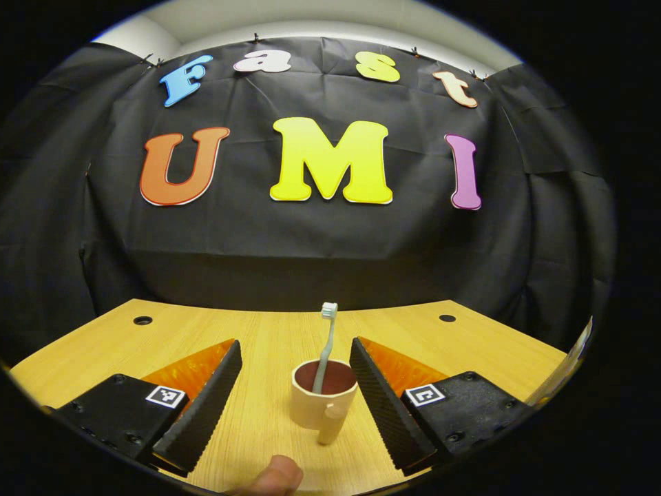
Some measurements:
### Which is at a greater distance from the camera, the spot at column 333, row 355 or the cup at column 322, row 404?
The spot at column 333, row 355.

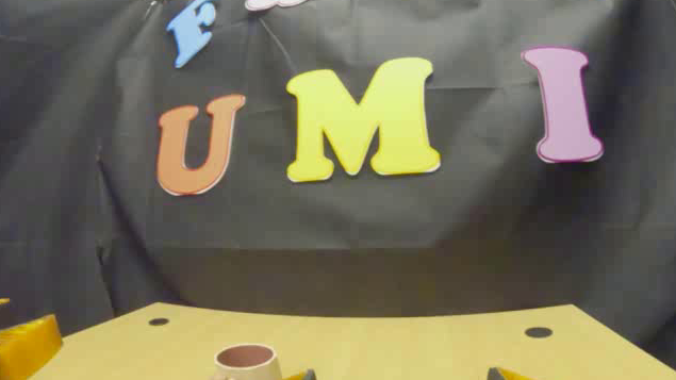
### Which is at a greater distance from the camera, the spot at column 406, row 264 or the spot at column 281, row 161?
The spot at column 281, row 161.

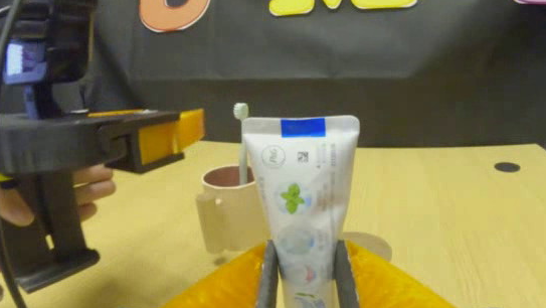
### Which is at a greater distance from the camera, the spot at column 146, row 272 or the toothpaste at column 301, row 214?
The spot at column 146, row 272.

